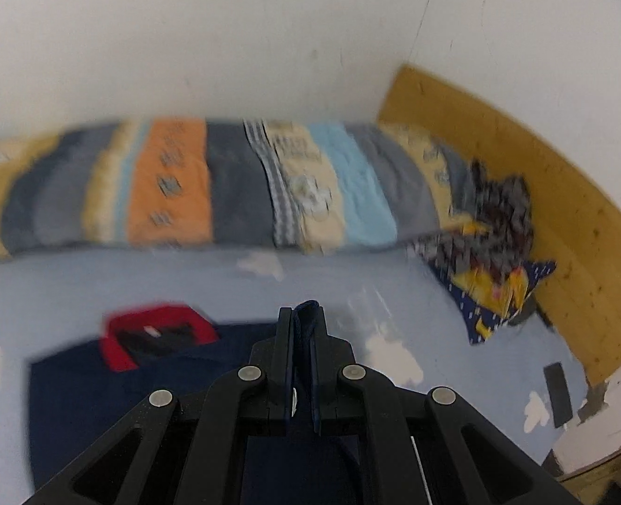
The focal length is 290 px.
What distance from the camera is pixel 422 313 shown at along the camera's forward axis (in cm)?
59.3

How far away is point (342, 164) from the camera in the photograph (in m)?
0.684

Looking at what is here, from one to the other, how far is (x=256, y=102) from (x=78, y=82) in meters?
0.657

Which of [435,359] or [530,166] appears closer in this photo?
[435,359]

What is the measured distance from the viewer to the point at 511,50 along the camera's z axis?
637 mm

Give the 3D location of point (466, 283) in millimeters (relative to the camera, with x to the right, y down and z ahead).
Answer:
(376, 77, 620)

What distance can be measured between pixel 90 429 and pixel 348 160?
768mm

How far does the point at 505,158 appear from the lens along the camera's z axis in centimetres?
73.9

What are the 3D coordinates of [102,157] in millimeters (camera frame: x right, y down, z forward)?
(-444, -199, 470)

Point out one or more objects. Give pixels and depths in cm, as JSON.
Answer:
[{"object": "wooden headboard", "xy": [537, 190], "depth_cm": 65.7}]

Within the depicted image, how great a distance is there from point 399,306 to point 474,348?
0.218 metres

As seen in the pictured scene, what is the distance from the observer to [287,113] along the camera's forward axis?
1023mm

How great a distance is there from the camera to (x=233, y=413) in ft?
0.234

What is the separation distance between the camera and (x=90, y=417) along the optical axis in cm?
25.9

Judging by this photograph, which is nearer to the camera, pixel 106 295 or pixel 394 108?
pixel 106 295

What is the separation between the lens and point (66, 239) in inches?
15.66

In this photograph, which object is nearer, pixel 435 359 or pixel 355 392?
pixel 355 392

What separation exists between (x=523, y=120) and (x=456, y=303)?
2.196 feet
